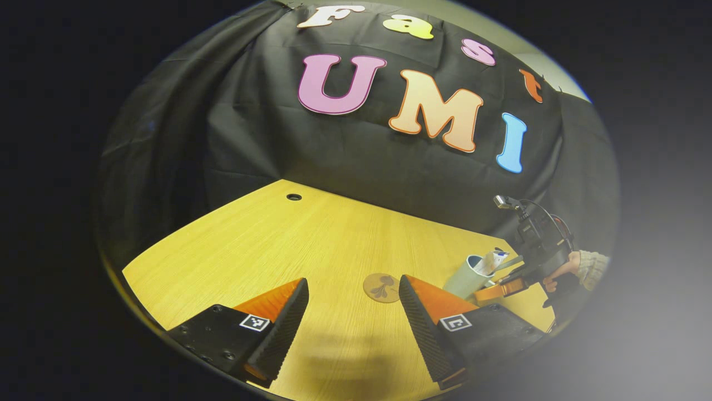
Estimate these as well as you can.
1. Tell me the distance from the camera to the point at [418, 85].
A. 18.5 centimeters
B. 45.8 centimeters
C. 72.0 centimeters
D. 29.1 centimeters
B
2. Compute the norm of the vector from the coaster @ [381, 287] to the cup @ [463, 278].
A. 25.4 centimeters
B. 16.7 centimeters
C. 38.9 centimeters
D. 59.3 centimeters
B
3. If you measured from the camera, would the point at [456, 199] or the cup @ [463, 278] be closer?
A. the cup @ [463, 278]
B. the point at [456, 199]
A
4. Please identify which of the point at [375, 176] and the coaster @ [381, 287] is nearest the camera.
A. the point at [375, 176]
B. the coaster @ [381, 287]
B
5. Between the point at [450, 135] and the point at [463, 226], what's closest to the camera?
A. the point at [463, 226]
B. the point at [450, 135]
B
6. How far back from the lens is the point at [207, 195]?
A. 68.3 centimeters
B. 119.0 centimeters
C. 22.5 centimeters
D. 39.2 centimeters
A
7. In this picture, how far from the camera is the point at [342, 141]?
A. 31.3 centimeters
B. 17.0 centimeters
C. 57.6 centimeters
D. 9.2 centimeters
C
